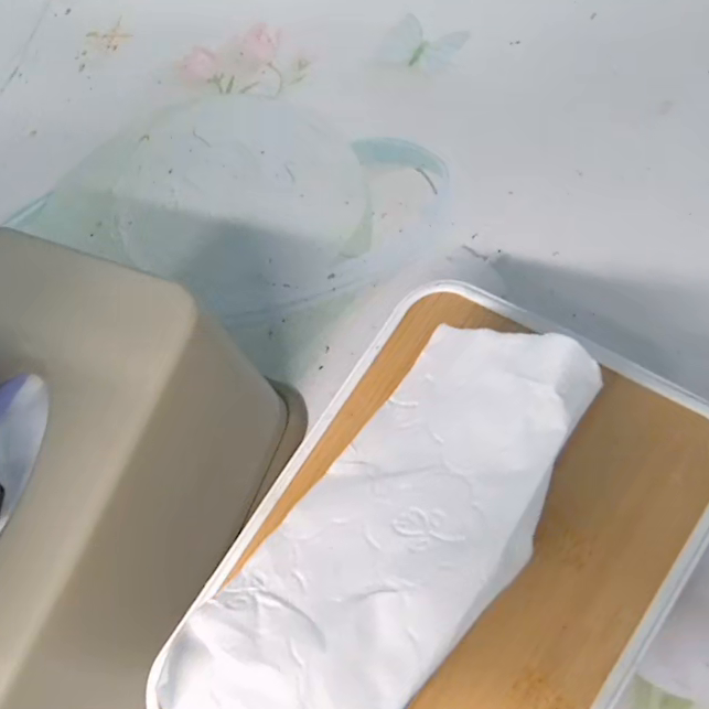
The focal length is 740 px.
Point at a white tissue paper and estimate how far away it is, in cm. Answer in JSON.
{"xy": [304, 655], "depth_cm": 18.1}
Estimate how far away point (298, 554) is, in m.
0.197
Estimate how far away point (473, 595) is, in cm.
17.9
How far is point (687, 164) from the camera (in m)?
0.331
